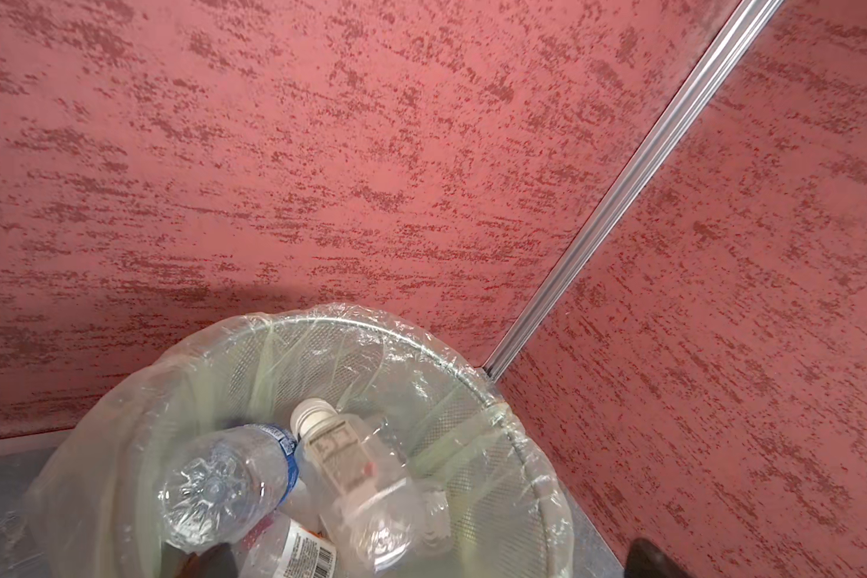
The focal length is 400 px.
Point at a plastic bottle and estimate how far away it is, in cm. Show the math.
Location: (232, 473)
Opposite edges: (216, 432), (240, 539)
Size in pixels = sqrt((240 - 216)**2 + (539 - 432)**2) = 110 px
Actual size ~ 6.5 cm
Distance = focal length * actual size / size in pixels = 400 * 6.5 / 110 = 23.6 cm
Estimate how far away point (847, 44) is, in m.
0.489
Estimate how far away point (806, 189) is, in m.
0.524
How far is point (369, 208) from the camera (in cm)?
44.6
